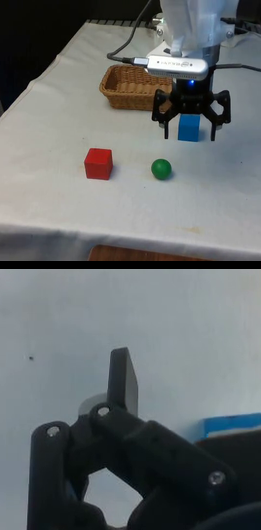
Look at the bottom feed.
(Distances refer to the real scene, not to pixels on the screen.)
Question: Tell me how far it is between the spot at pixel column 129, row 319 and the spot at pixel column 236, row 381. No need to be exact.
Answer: 0.08 metres.

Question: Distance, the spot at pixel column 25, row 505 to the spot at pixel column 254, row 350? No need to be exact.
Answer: 0.21 metres.

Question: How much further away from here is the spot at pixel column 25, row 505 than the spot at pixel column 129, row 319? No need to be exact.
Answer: 0.10 metres.

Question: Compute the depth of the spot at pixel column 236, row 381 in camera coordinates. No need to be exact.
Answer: 0.37 metres.

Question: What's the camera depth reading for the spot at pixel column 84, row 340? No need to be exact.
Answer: 0.36 metres.

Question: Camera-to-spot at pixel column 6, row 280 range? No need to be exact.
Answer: 0.34 metres.

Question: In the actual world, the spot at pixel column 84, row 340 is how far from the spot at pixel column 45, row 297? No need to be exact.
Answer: 0.03 metres.

